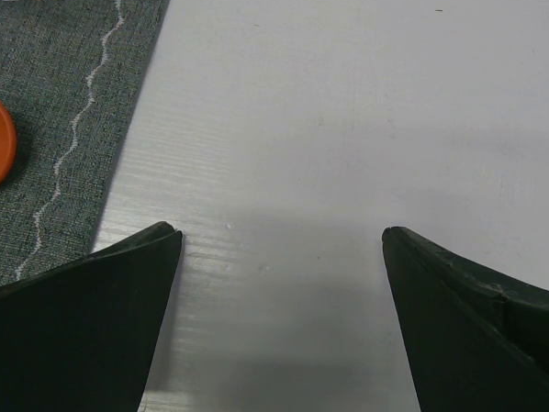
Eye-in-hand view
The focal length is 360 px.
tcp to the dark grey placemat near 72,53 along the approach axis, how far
Roughly 0.076 m.
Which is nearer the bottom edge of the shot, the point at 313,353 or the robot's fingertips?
The point at 313,353.
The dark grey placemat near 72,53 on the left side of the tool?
Yes.
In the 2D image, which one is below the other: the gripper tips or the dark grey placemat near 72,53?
The gripper tips.
